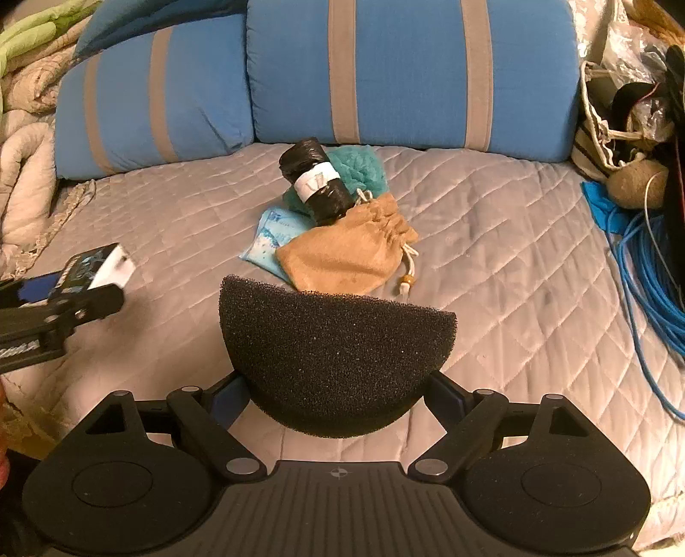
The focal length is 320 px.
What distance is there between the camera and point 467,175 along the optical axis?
390 mm

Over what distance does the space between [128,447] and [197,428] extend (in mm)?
20

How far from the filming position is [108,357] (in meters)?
0.283

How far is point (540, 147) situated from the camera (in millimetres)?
400

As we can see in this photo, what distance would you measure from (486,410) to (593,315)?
0.870 ft

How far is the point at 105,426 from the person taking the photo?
72 mm

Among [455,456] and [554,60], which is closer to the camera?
[455,456]

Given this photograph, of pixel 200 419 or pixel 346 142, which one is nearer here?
pixel 200 419

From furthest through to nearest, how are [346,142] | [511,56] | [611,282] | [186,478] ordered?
[346,142] → [511,56] → [611,282] → [186,478]

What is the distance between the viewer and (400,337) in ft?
0.441

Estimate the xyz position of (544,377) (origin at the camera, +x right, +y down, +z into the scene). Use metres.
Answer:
(0.170, 0.067, 0.221)

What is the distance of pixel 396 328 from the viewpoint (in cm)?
13.6

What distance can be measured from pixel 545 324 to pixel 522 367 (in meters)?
0.055

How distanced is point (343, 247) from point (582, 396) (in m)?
0.256

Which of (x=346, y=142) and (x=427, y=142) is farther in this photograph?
(x=346, y=142)

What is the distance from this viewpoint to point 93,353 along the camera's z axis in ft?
0.949

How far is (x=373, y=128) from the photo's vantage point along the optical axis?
0.460 m

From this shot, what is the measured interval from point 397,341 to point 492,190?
1.089 feet

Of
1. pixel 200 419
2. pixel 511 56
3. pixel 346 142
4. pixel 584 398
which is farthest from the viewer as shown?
pixel 346 142

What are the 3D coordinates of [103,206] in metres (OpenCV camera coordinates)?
(-0.498, -0.191, 0.526)

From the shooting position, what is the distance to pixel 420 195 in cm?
38.7

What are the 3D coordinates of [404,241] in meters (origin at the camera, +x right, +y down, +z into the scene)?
(0.063, -0.053, 0.303)

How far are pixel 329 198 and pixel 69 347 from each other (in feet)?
1.216
